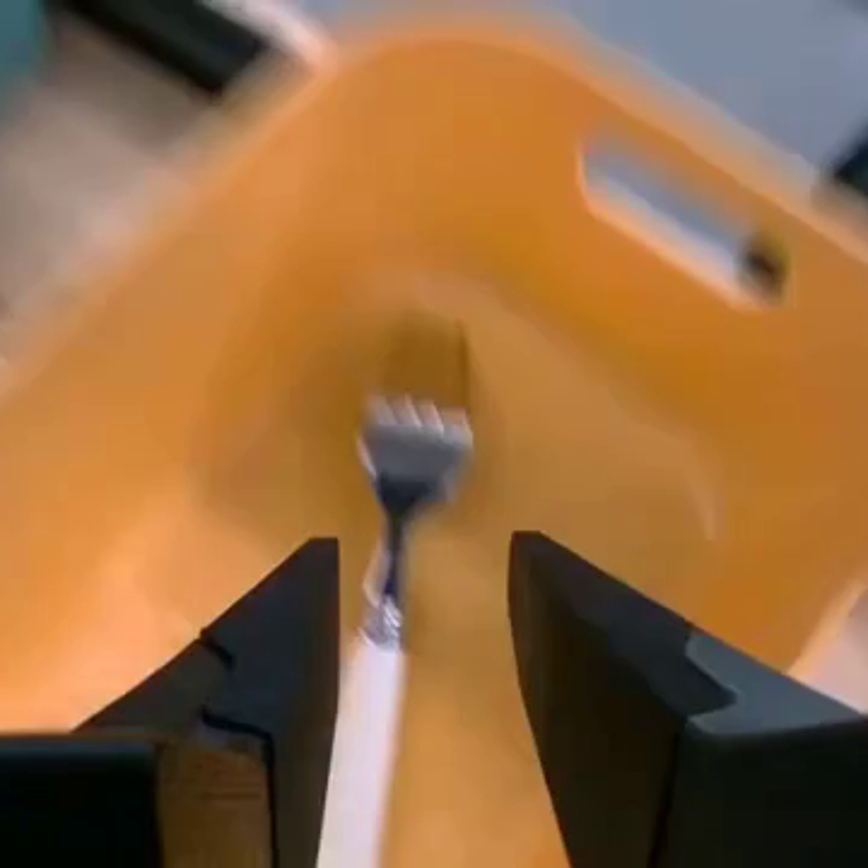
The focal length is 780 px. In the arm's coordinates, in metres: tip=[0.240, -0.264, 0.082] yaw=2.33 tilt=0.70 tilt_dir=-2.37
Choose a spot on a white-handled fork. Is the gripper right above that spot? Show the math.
White-handled fork: at (389, 522)
Going straight down, the gripper lands at: (398, 629)
Gap right in the picture ≈ -0.002 m
Gap up in the picture ≈ 0.025 m
Picture right, in the arm's axes = (cos(yaw), sin(yaw)) = (cos(2.33), sin(2.33)) = (-0.688, 0.725)
Picture up, in the arm's axes = (-sin(yaw), cos(yaw)) = (-0.725, -0.688)
Move = gap right × picture right + gap up × picture up = -0.002 × (-0.688, 0.725) + 0.025 × (-0.725, -0.688) = (-0.017, -0.019) m
Goal = tip + move = (0.240, -0.264) + (-0.017, -0.019) = (0.223, -0.283) m
Distance to move = √((-0.017)² + (-0.019)²) = 0.025 m
Lined up (within 0.02 m)? 0.025 ≥ 0.02, so no
